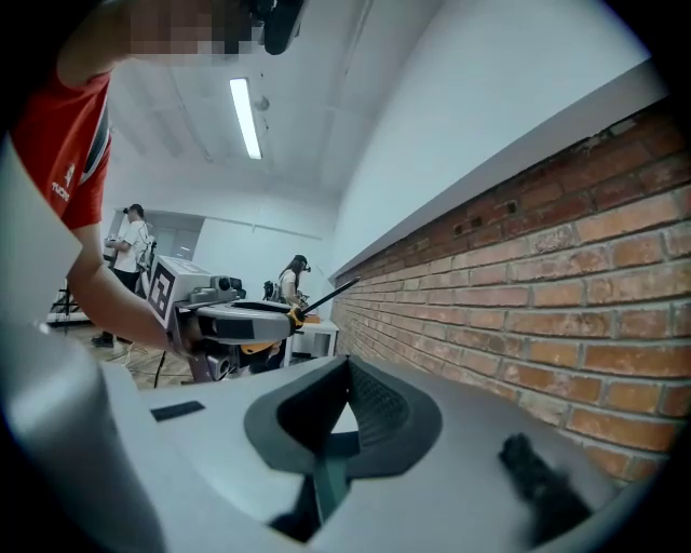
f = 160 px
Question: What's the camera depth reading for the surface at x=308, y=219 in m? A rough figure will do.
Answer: Along the camera's viewing axis, the surface at x=308, y=219 is 2.9 meters out.

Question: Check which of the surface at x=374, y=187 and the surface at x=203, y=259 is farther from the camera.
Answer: Between the surface at x=374, y=187 and the surface at x=203, y=259, the one lying at greater depth is the surface at x=203, y=259.

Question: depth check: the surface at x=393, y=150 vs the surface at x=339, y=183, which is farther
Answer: In this photo, of the surface at x=393, y=150 and the surface at x=339, y=183, the more distant one is the surface at x=339, y=183.

